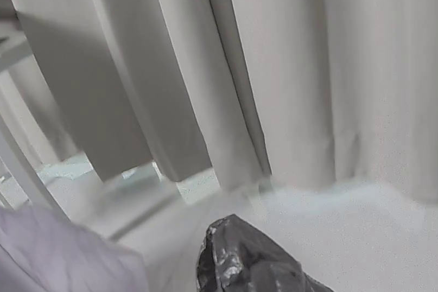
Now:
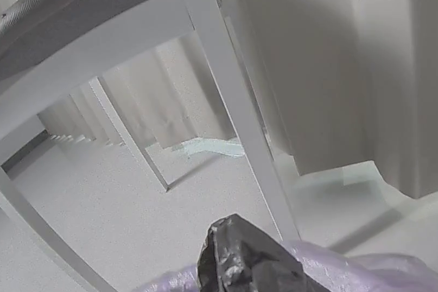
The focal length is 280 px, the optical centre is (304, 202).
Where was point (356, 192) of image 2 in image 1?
[143, 187]
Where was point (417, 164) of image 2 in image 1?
[165, 154]
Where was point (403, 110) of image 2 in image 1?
[137, 107]
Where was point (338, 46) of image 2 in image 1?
[102, 66]
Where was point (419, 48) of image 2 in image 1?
[124, 55]
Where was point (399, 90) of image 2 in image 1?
[130, 91]
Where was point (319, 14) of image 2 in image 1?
[82, 43]
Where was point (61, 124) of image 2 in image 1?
out of view
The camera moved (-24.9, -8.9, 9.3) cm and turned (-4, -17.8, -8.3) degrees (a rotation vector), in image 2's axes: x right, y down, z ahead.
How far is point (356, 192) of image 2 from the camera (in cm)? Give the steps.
Same point in image 1: (143, 187)
Lens distortion: too large to triangulate
Depth by eye ≈ 53.8 cm
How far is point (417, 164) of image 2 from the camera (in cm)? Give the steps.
Same point in image 1: (165, 154)
Lens distortion: too large to triangulate
Depth by eye ≈ 40.4 cm
